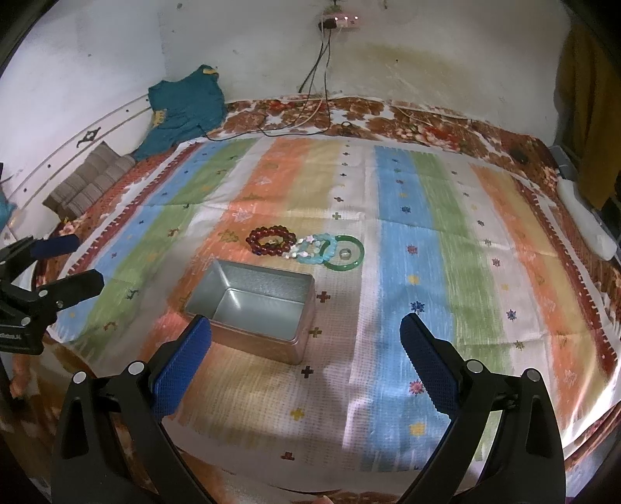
[request] What's the camera depth reading for the empty silver tin box near (252,306) in millimeters? Leave out the unit.
[reply] 326
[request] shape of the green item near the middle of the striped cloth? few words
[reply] round, like a ring
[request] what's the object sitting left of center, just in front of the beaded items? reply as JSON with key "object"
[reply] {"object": "empty metal tin"}
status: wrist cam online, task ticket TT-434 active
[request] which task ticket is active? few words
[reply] TT-434
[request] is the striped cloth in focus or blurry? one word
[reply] focus
